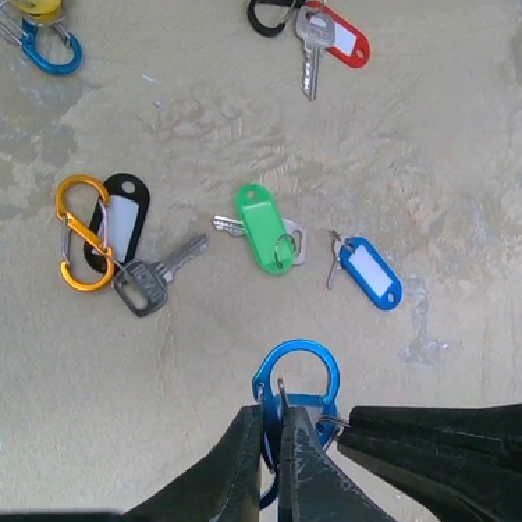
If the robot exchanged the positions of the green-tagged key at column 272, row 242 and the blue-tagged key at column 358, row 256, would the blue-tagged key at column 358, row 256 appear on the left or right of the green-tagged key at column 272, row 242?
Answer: Left
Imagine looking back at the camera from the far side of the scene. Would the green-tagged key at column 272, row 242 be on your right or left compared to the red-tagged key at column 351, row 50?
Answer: Right
